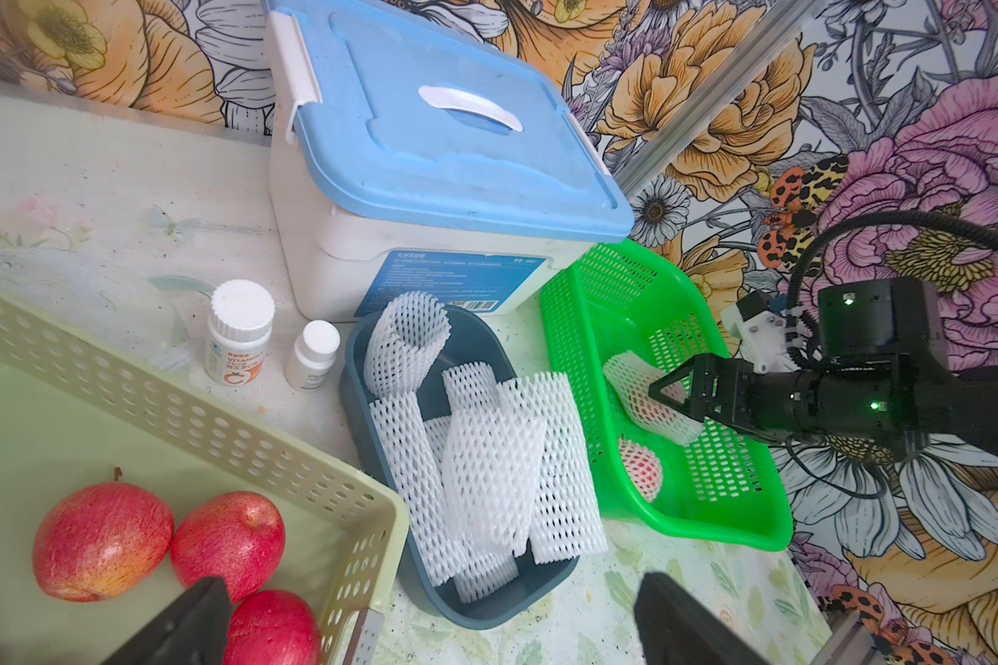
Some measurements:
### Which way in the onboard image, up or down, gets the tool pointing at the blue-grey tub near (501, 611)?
Down.

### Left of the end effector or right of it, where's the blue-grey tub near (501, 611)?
Right.

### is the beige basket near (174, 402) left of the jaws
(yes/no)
Yes.

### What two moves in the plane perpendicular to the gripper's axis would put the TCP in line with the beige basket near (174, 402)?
0.161 m left, then 0.049 m down.

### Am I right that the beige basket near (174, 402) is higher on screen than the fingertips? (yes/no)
Yes.

